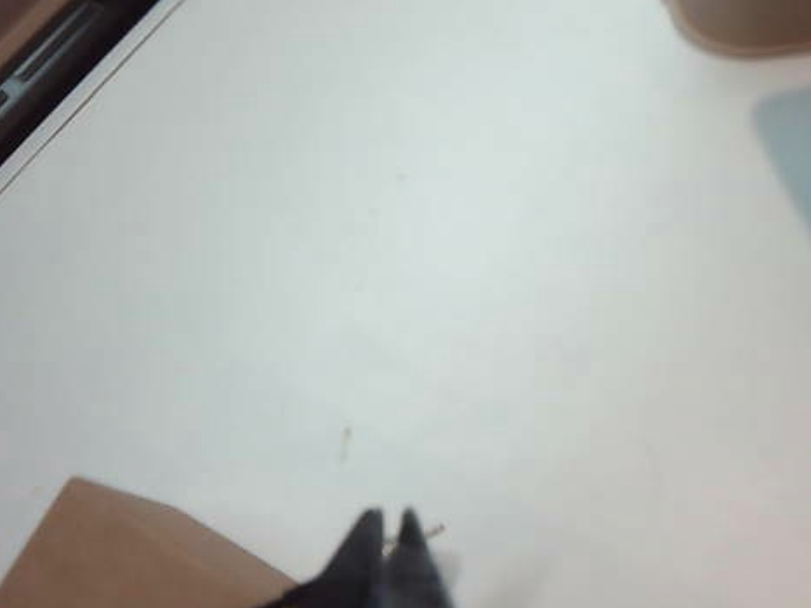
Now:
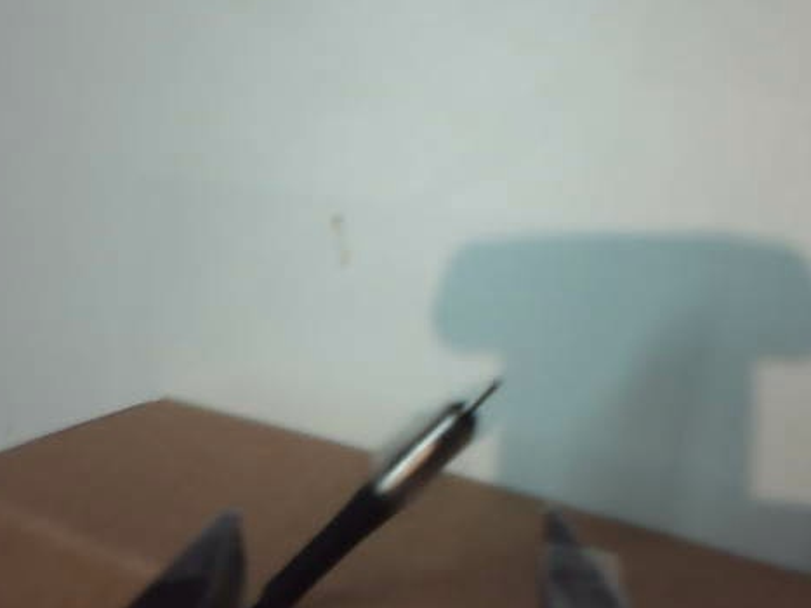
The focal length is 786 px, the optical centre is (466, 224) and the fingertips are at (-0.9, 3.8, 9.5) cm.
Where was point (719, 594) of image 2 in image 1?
out of view
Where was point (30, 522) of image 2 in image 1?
[137, 524]
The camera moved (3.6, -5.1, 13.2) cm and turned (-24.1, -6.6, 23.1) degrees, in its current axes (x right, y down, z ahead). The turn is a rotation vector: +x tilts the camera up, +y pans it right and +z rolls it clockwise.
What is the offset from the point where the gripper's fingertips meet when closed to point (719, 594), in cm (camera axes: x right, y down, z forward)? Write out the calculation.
Same point in image 1: out of view, so can't triangulate
Depth ≈ 14.8 cm
Right of the camera = (x - centre x) × depth / focal length = (719 - 466) × 14.8 / 786 = 4.8 cm
Down from the camera = (y - centre y) × depth / focal length = (594 - 224) × 14.8 / 786 = 7.0 cm
Offset = (right, down, depth) - fingertips = (4.8, 7.0, 14.8) - (-0.9, 3.8, 9.5) = (5.7, 3.2, 5.3) cm
If I closed now, would that point be between the fingertips? no
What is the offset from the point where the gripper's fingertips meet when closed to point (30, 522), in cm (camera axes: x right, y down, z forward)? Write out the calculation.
Same point in image 1: (137, 524)
Lens distortion: small
With the camera's turn undone = (137, 524) rotated by (24.1, 6.6, -23.1) degrees = (325, 258)
Parallax in x = 325 - 30 = 295 px
Pixels from centre = 325 - 466 = -141 px
Depth = (focal length × move right - pixels from centre × move ahead) / parallax = (786 × 3.6 - (-141) × 13.2) / 295 = (2829.6 - (-1861.2)) / 295 = 4690.8 / 295 = 15.9 cm
Right of the camera = (x - centre x) × depth / focal length = (30 - 466) × 15.9 / 786 = -8.8 cm
Down from the camera = (y - centre y) × depth / focal length = (522 - 224) × 15.9 / 786 = 6.0 cm
Offset = (right, down, depth) - fingertips = (-8.8, 6.0, 15.9) - (-0.9, 3.8, 9.5) = (-7.9, 2.2, 6.4) cm
If I closed now, would that point be between the fingertips? no
